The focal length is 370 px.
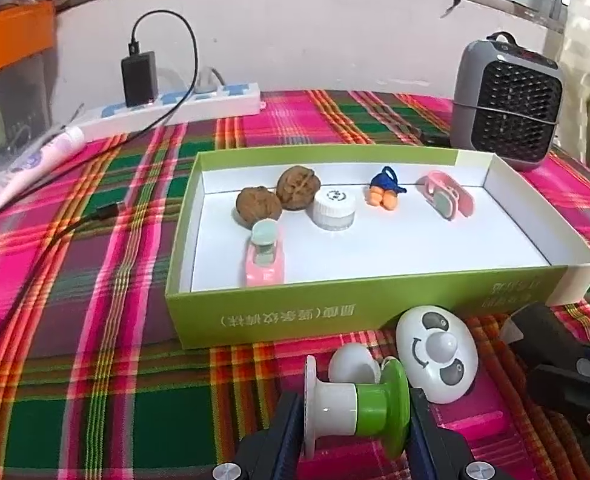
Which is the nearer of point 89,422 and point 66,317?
point 89,422

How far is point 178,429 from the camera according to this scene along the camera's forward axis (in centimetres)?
13.5

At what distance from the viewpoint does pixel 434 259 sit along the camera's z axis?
0.220 meters

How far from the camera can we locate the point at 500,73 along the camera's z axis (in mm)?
287

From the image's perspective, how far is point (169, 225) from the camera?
0.818 ft

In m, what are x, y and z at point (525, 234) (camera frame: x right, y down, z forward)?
(0.174, -0.010, 0.247)

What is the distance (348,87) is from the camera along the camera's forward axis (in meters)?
0.609

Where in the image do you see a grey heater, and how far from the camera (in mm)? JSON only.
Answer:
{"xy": [509, 106], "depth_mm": 301}

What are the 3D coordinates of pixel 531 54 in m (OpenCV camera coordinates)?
(0.218, -0.196, 0.282)

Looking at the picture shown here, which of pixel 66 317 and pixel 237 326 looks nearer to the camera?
pixel 237 326

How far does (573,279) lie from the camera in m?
0.173

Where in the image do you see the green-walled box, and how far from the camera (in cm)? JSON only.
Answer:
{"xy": [290, 318], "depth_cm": 16.1}

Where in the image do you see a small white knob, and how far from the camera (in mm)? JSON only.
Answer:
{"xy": [352, 363], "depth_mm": 134}

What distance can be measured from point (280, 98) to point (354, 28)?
193 mm

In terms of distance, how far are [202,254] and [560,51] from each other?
75.2 cm

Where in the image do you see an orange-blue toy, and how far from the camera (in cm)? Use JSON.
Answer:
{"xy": [385, 191], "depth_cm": 26.1}

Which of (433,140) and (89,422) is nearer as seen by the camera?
(89,422)

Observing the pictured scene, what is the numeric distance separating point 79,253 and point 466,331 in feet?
0.797

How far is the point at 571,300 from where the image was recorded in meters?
0.188

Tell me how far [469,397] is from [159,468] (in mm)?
137

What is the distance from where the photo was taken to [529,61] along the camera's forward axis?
0.907 ft

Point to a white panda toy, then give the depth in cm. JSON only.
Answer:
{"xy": [437, 354], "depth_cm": 14.0}

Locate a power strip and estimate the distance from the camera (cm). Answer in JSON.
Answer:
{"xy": [215, 105], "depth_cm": 42.5}
